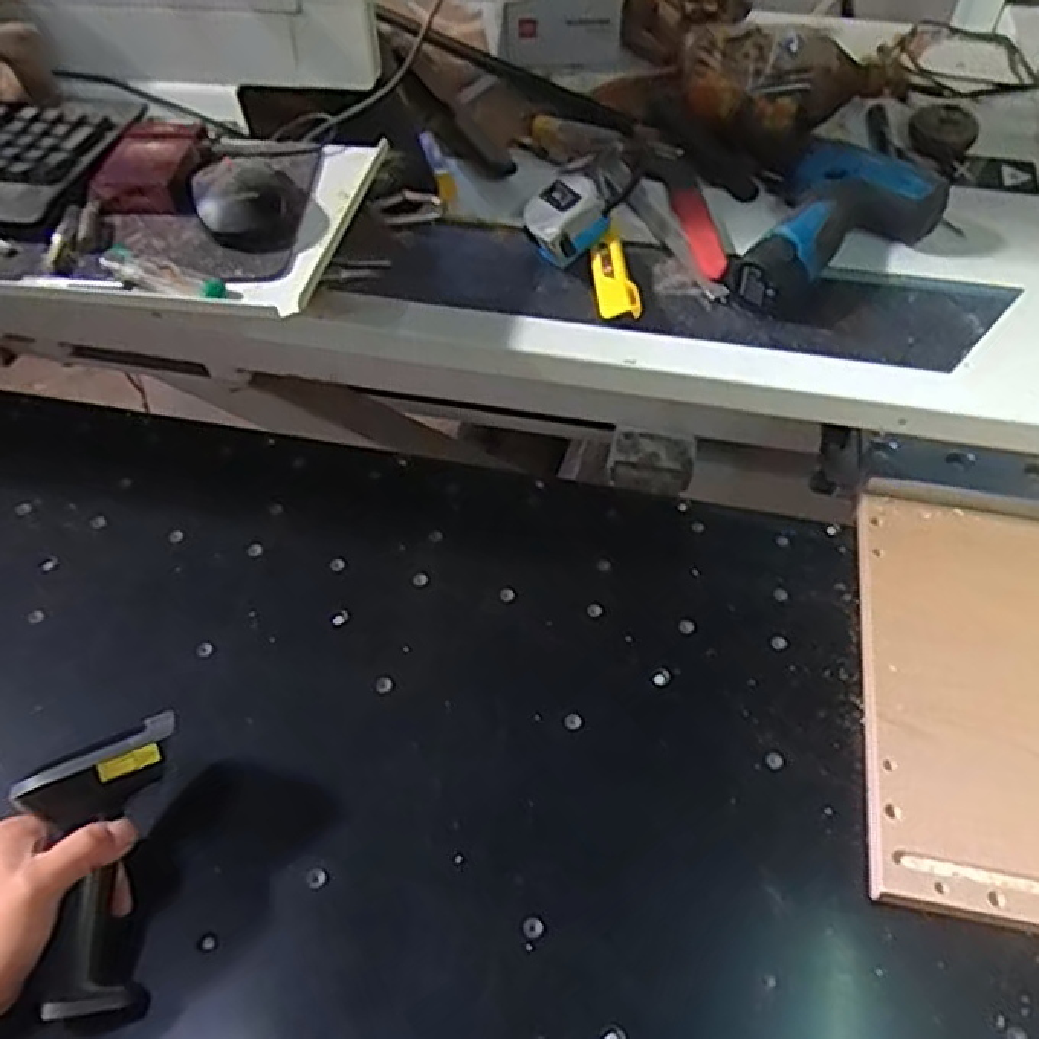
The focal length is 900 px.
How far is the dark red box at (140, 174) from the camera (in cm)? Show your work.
Endpoints: (98, 168), (199, 168)
Actual size ≈ 7.8 cm
Apparent size = 199 - 98 = 101 px
Depth = focal length · actual size / apparent size = 900 · 7.8 / 101 = 69.5 cm
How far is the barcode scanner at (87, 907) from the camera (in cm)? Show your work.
Endpoints: (95, 744), (57, 1022)
Actual size ≈ 16.6 cm
Apparent size = √((95 - 57)² + (1022 - 744)²) = 281 px
Depth = focal length · actual size / apparent size = 900 · 16.6 / 281 = 53.2 cm
